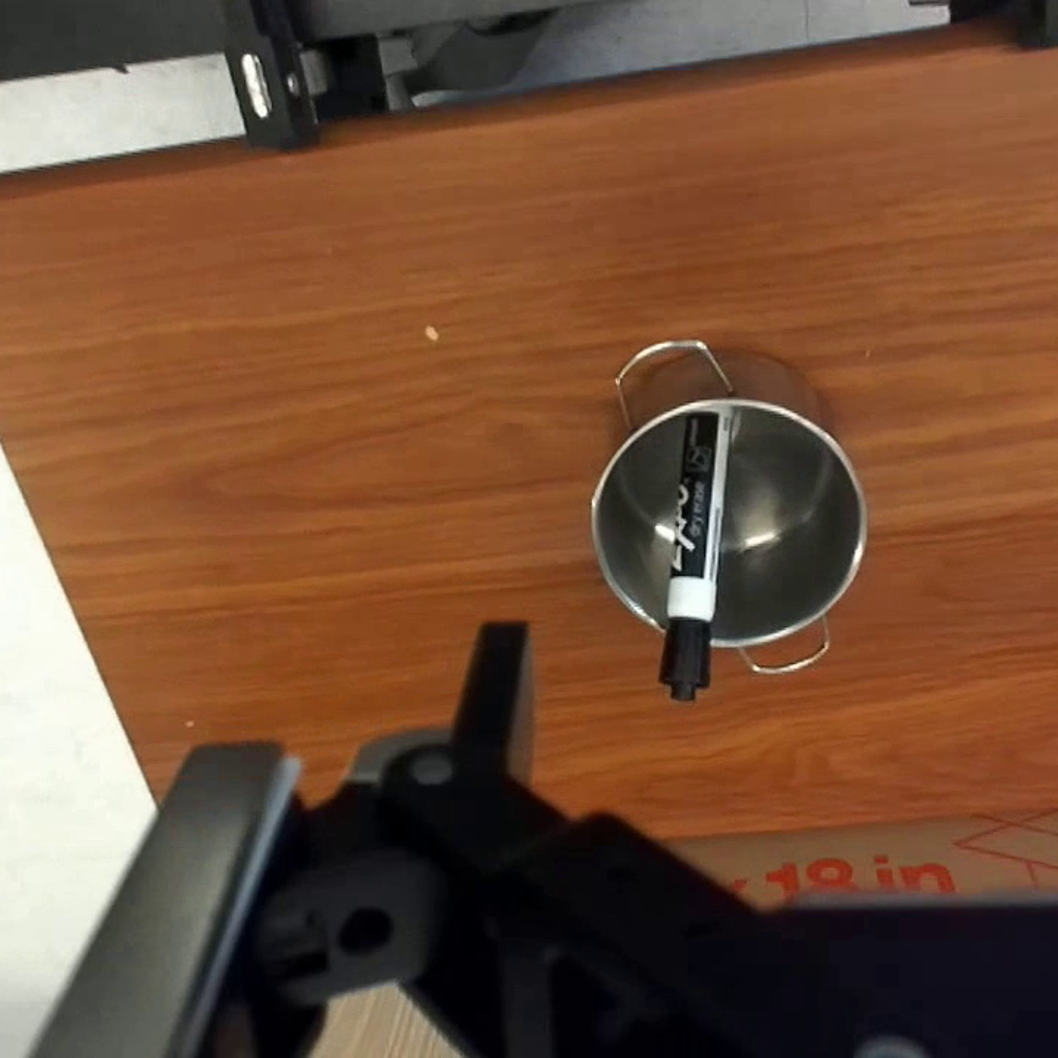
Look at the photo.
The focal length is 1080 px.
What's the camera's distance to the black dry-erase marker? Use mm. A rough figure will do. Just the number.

380

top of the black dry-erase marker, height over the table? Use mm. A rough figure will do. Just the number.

99

